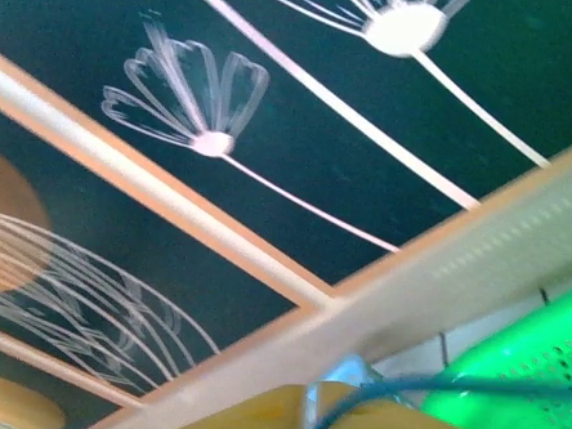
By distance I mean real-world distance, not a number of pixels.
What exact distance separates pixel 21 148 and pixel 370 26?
272 mm

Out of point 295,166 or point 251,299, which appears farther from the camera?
point 251,299

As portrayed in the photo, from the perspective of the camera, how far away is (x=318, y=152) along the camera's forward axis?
1.149 feet

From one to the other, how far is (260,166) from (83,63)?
13.4 cm

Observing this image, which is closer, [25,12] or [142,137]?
[25,12]

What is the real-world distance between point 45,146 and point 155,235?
0.357 feet

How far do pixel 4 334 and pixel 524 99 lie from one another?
0.580m

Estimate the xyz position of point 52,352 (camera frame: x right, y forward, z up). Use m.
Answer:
(-0.273, 0.596, -0.161)

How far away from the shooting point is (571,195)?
343 millimetres

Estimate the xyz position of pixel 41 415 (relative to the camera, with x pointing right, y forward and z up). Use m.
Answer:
(-0.350, 0.728, -0.288)

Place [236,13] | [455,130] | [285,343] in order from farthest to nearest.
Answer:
1. [285,343]
2. [455,130]
3. [236,13]

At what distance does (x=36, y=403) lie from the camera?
703 mm

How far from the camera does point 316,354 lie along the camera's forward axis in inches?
20.38

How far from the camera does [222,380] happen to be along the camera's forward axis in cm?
58.3

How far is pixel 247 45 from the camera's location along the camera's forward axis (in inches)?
12.02

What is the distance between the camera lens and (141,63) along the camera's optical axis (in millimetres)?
324

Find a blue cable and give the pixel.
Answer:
(532, 389)

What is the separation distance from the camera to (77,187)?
1.329 ft
